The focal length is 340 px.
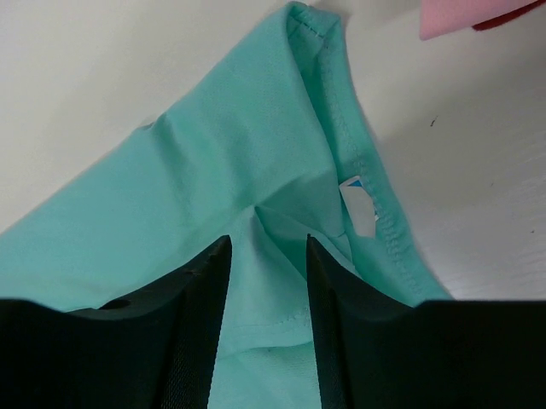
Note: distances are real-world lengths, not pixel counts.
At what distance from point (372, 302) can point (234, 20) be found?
0.526 feet

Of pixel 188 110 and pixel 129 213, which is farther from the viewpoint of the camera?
pixel 129 213

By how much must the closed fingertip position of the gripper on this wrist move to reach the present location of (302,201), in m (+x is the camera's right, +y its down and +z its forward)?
(0.017, -0.019, 0.027)

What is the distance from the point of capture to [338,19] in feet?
0.499

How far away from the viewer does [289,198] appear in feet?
0.589

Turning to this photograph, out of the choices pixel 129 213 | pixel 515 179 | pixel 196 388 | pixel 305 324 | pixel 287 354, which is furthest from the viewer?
pixel 129 213

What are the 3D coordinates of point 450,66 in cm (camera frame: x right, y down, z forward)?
(7.2, -5.7, 14.0)

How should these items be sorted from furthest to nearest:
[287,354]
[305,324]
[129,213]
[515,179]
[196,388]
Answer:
[129,213] → [287,354] → [305,324] → [515,179] → [196,388]

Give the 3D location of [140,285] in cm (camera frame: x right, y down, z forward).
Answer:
(-10.7, 6.3, 25.3)

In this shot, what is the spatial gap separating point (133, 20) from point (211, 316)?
0.612ft

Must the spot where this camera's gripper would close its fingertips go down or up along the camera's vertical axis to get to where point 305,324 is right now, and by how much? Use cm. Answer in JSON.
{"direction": "down", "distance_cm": 4.1}

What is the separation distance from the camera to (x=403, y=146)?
6.10 inches

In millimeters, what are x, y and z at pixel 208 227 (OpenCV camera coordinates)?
(-45, 16, 211)

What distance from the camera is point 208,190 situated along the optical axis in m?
0.205

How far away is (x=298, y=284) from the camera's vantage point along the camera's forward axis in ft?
0.534

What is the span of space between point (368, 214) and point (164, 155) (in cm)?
13.1

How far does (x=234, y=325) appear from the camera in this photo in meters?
0.181

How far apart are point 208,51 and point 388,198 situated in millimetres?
126

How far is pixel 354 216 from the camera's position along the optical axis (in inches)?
6.77

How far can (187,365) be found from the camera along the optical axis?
0.277 ft

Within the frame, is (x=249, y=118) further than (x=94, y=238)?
No

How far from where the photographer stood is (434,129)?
14.8 centimetres

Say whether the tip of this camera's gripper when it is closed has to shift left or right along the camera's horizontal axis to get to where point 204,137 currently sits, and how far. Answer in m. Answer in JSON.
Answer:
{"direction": "left", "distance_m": 0.039}

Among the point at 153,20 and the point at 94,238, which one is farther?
the point at 94,238

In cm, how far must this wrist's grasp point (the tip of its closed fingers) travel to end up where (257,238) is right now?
1.3

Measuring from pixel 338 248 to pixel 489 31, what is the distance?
0.115 metres

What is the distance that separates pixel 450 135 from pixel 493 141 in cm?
1.7
